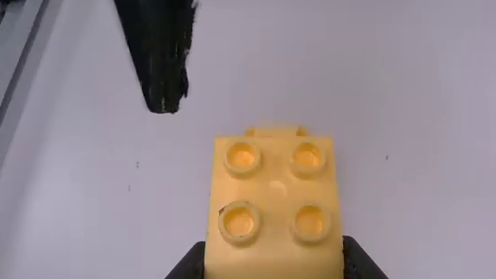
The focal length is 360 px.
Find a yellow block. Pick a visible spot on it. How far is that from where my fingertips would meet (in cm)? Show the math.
Where the fingertips would meet: at (276, 259), depth ≈ 9.5 cm
Yellow block: at (273, 260), depth ≈ 8.0 cm
Forward = object depth - fingertip depth = 8.0 - 9.5 = -1.5 cm
Right of the fingertips ≈ -0.1 cm
Down from the fingertips ≈ -0.5 cm
Distance = sqrt(forward^2 + right^2 + down^2) = sqrt((-1.5)^2 + (-0.1)^2 + (-0.5)^2) = 1.6 cm
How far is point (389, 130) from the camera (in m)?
0.302
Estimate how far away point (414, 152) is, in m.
0.293
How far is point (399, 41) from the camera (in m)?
0.338
